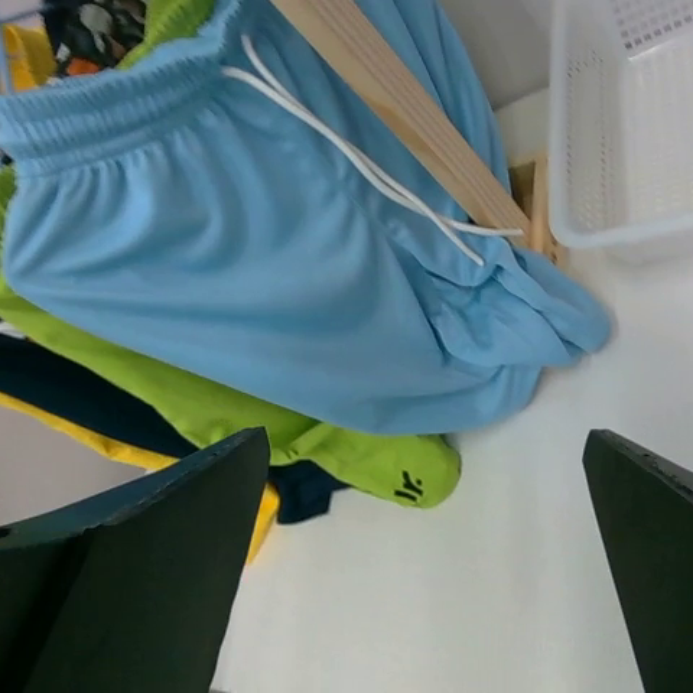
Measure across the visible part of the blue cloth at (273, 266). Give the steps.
Real size ~ 36.6 cm
Edges: (69, 79), (454, 431)
Size in the image = sqrt((454 - 69)**2 + (431 - 79)**2) = 522 px
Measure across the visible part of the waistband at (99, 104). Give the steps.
Real size ~ 15.7 cm
Edges: (8, 153), (244, 26)
Size in the image = sqrt((244 - 8)**2 + (153 - 26)**2) = 268 px
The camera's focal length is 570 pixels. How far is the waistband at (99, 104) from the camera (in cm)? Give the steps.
Depth = focal length * real size / size in the image = 570 * 15.7 / 268 = 33.4 cm
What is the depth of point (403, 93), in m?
0.369
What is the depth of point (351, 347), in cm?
43.6
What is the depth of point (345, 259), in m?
0.414
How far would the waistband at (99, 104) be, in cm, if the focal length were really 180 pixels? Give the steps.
Depth = focal length * real size / size in the image = 180 * 15.7 / 268 = 10.5 cm
